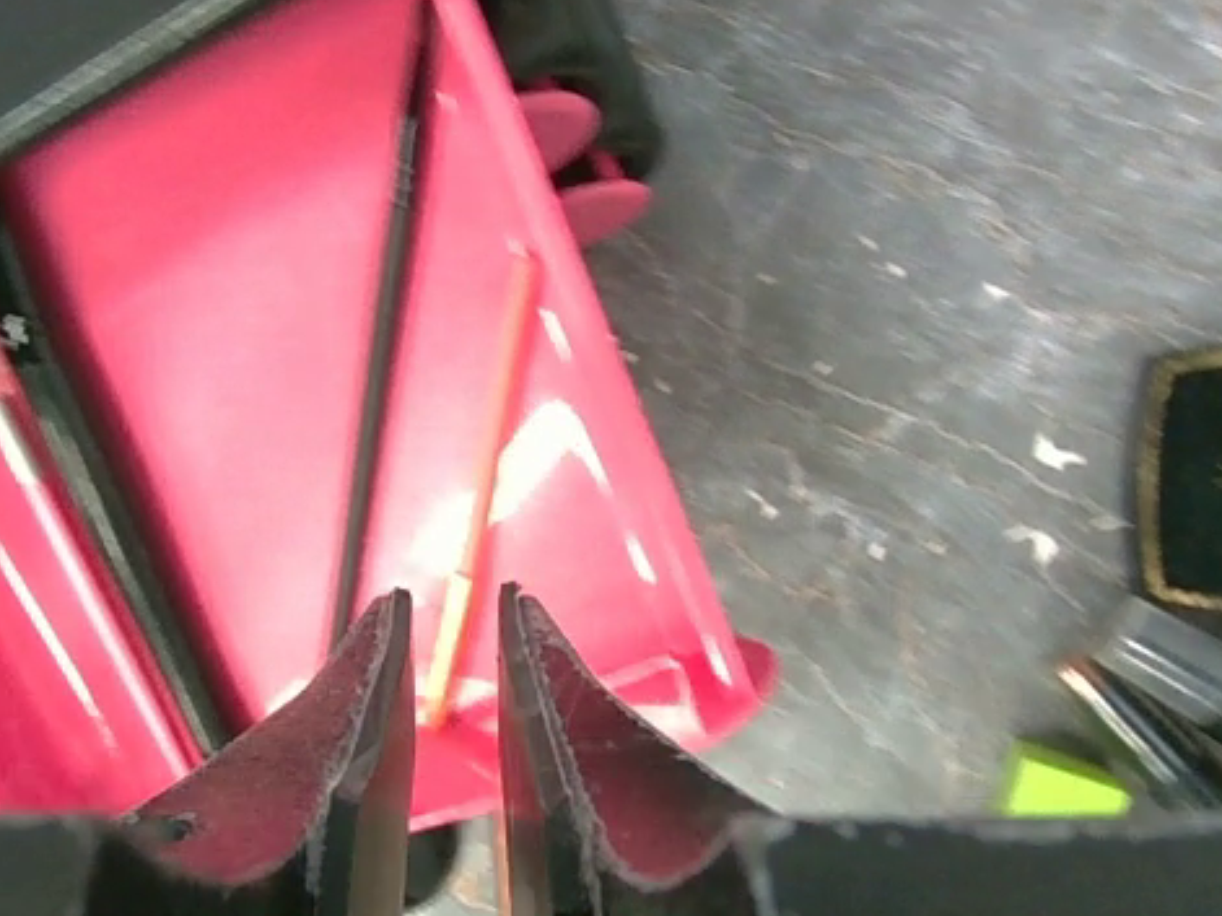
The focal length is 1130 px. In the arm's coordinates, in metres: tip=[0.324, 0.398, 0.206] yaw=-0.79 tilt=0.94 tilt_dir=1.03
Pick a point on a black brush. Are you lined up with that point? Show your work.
Black brush: at (413, 136)
Spot straight below the gripper: (596, 577)
Gap right in the picture ≈ -0.029 m
Gap up in the picture ≈ 0.086 m
Picture right, in the arm's axes = (cos(yaw), sin(yaw)) = (cos(-0.79), sin(-0.79)) = (0.704, -0.710)
Picture up, in the arm's axes = (-sin(yaw), cos(yaw)) = (0.710, 0.704)
Move = gap right × picture right + gap up × picture up = -0.029 × (0.704, -0.710) + 0.086 × (0.710, 0.704) = (0.041, 0.081) m
Target = tip + move = (0.324, 0.398) + (0.041, 0.081) = (0.365, 0.479) m
Distance to move = √(0.041² + 0.081²) = 0.091 m
Lined up (within 0.02 m)? 0.091 ≥ 0.02, so no
